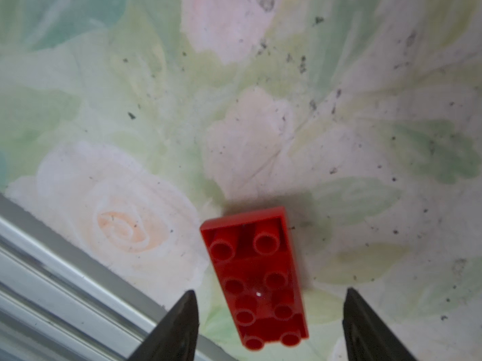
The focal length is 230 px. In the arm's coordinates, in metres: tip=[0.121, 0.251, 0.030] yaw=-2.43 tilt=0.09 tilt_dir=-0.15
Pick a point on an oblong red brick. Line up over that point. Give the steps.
Oblong red brick: pixel (250, 249)
Going straight down, the gripper lands at: (268, 301)
Error right in the picture ≈ -0.006 m
Error up in the picture ≈ 0.026 m
Picture right, in the arm's axes = (cos(yaw), sin(yaw)) = (cos(-2.43), sin(-2.43)) = (-0.757, -0.653)
Picture up, in the arm's axes = (-sin(yaw), cos(yaw)) = (0.653, -0.757)
Move = error right * picture right + error up * picture up = -0.006 * (-0.757, -0.653) + 0.026 * (0.653, -0.757) = (0.022, -0.016) m
Goal = tip + move = (0.121, 0.251) + (0.022, -0.016) = (0.143, 0.235) m
Length of the move = sqrt(0.022^2 + (-0.016)^2) = 0.027 m
Lined up already (within 0.02 m)? 0.027 >= 0.02, so no
